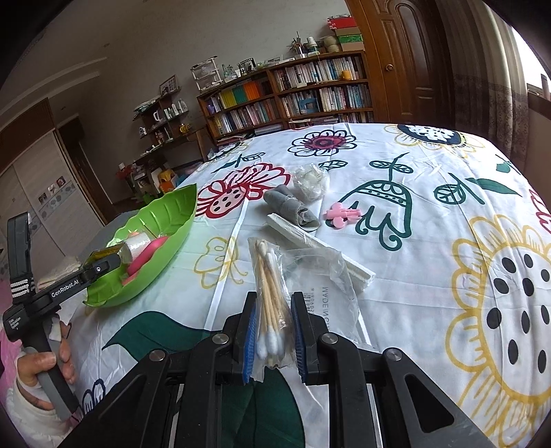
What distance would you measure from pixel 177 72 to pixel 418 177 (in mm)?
2697

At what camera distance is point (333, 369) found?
0.203 ft

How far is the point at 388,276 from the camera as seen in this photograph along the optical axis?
0.520ft

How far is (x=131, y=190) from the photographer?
313.9 centimetres

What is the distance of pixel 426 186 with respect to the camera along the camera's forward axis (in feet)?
0.720

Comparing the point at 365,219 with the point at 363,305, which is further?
the point at 365,219

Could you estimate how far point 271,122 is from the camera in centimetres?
172.0

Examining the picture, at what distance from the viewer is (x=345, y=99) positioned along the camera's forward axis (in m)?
1.398

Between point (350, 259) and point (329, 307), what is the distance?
65 mm

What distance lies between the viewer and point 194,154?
2.415 meters

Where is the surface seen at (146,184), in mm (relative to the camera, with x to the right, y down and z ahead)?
(-1941, -859, 2626)

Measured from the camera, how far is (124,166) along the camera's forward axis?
2.858 m

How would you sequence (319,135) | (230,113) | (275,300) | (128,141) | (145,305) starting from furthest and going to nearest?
(128,141) > (230,113) > (319,135) > (145,305) > (275,300)

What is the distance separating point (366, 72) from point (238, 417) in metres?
1.889

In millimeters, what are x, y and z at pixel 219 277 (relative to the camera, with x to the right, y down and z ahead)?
(-60, 37, 215)

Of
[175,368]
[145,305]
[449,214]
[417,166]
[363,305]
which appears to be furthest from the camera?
[417,166]

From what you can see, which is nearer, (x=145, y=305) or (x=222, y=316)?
(x=222, y=316)

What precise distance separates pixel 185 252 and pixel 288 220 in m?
0.143

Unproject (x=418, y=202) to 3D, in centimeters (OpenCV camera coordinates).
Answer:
(16.5, -4.7, 20.6)

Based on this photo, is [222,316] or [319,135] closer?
[222,316]

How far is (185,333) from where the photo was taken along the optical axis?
174mm

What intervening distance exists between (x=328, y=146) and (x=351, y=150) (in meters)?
0.060

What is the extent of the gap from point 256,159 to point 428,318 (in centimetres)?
42.2
